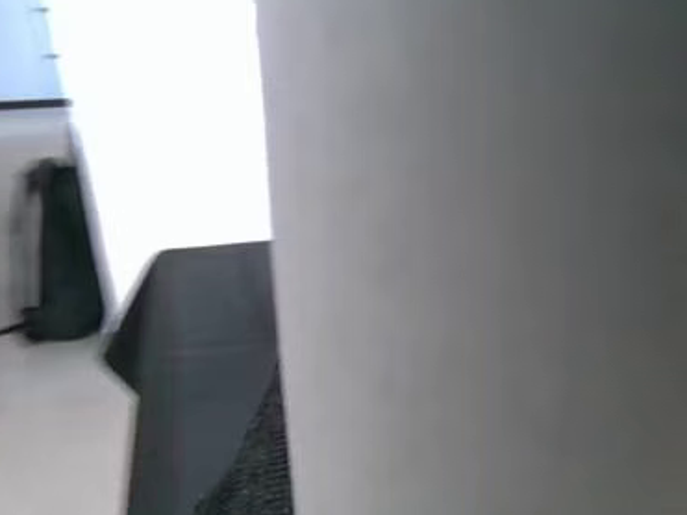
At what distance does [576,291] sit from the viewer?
4.6cm

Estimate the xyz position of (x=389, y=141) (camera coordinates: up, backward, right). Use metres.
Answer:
(0.008, -0.049, 0.003)

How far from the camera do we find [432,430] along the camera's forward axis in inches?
2.11

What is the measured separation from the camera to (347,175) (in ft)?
0.171

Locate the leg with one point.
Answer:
(628, 282)

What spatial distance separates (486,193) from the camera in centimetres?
4.7

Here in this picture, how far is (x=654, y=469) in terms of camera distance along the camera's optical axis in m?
0.049

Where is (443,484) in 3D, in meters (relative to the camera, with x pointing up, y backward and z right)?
(-0.017, -0.055, 0.007)

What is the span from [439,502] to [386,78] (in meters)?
0.031

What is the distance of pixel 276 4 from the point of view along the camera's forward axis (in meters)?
0.054

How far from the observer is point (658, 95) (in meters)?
0.041

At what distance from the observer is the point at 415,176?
0.049 metres
